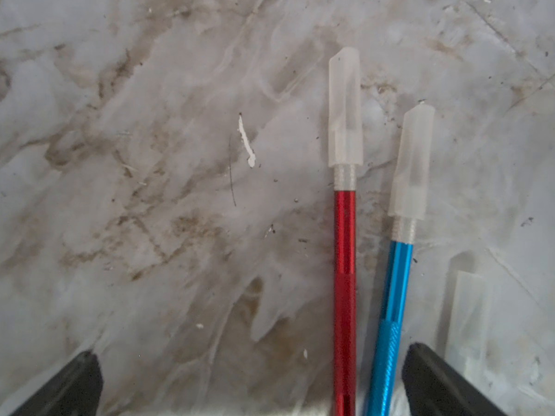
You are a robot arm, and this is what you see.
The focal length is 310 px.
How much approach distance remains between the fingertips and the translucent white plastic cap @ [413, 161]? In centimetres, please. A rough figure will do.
The translucent white plastic cap @ [413, 161]: 5 cm.

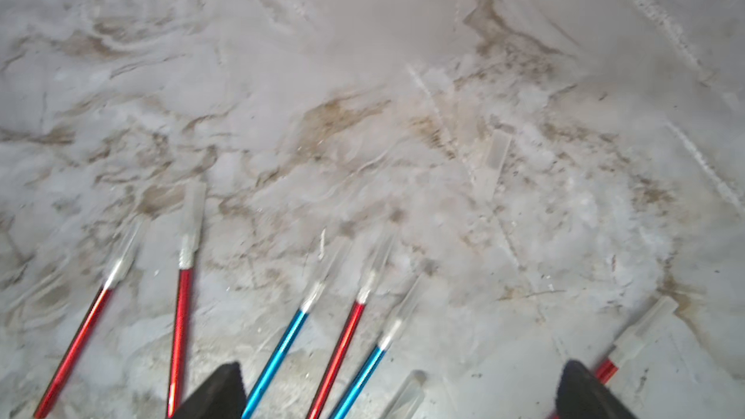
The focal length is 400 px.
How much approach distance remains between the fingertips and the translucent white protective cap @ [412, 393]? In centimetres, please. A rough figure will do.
The translucent white protective cap @ [412, 393]: 9 cm.

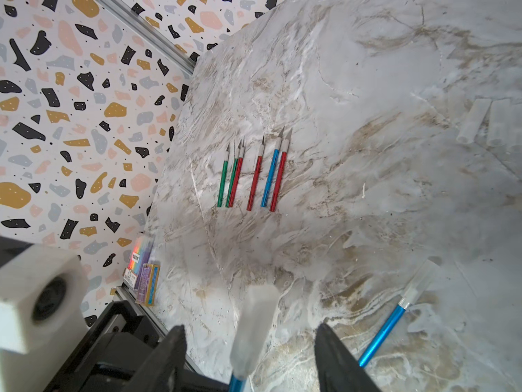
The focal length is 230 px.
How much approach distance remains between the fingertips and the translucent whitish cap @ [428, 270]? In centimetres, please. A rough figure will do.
The translucent whitish cap @ [428, 270]: 10 cm.

